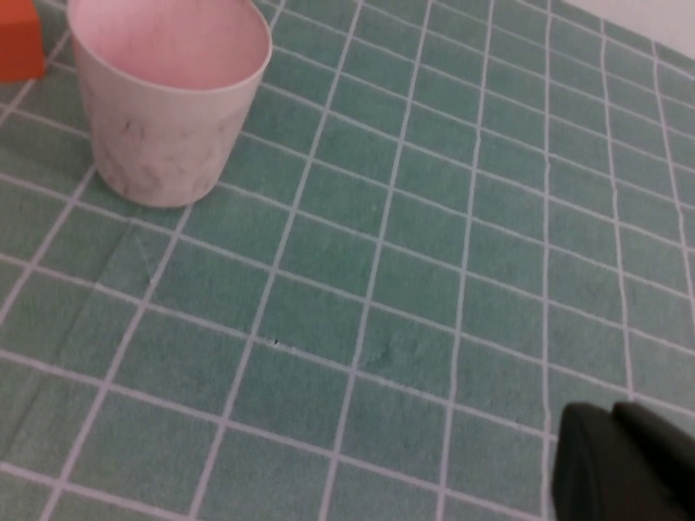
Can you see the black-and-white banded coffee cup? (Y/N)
N
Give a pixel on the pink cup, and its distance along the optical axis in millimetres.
column 163, row 98, 244 millimeters
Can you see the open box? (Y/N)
N
